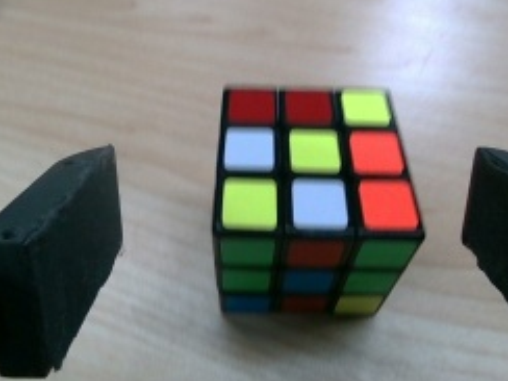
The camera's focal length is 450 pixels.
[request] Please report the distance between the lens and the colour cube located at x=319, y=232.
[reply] 11.7 centimetres
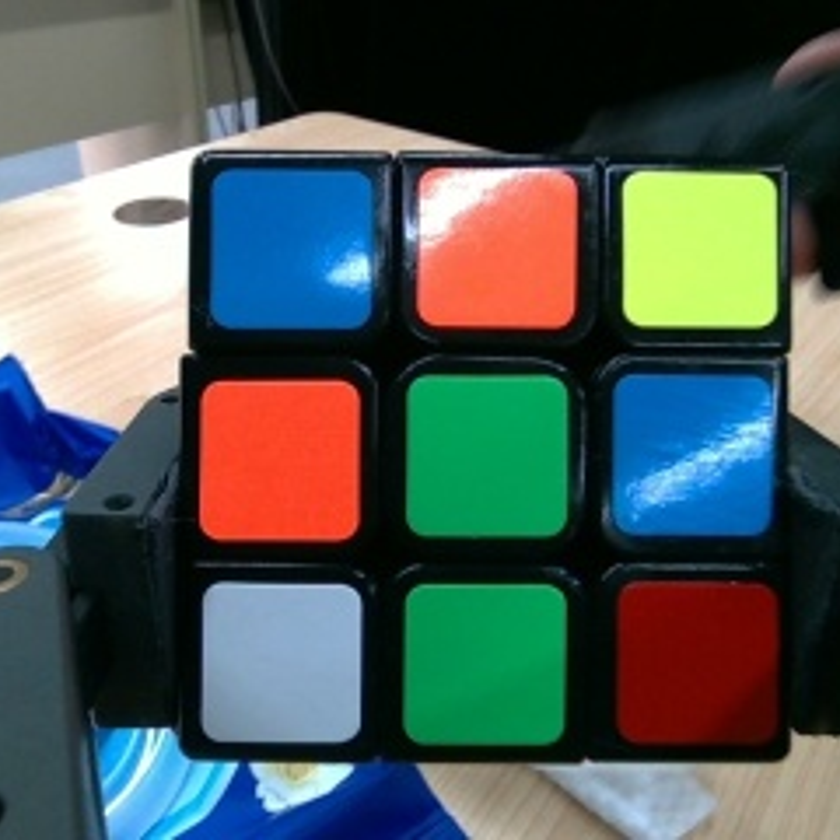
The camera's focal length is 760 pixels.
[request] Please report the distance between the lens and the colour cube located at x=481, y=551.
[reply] 7.7 centimetres
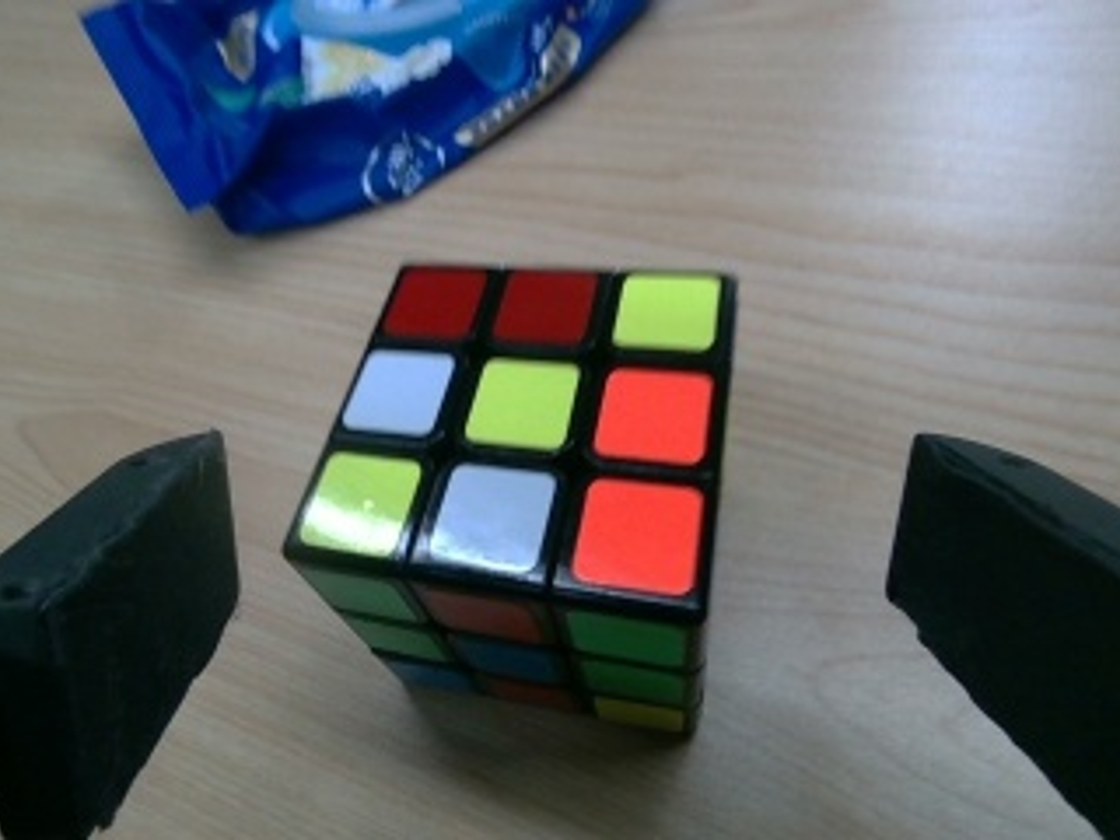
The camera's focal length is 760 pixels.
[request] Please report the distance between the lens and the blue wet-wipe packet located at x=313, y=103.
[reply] 22.7 centimetres
